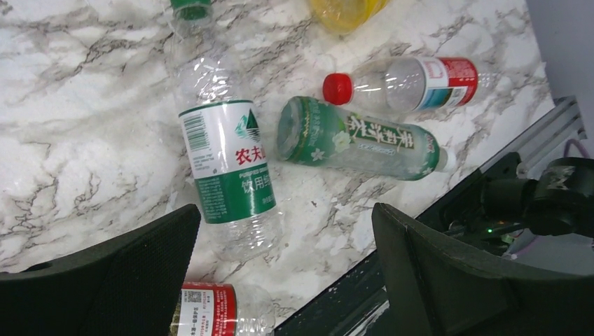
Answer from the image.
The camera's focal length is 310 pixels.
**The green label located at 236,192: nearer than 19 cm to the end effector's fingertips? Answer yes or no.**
Yes

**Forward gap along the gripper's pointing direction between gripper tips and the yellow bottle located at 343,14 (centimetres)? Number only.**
23.9

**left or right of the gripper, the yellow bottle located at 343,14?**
right

